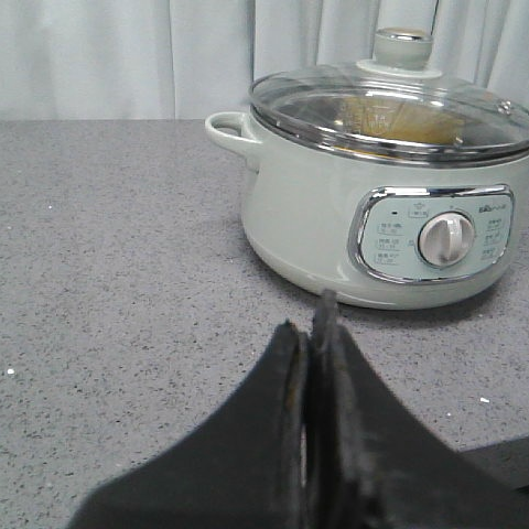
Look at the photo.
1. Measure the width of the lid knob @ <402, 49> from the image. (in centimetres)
My estimate is 3.0 cm.
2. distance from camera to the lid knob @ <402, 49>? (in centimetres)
Maybe 41.3 cm.
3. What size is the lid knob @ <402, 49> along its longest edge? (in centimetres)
About 4.3 cm.
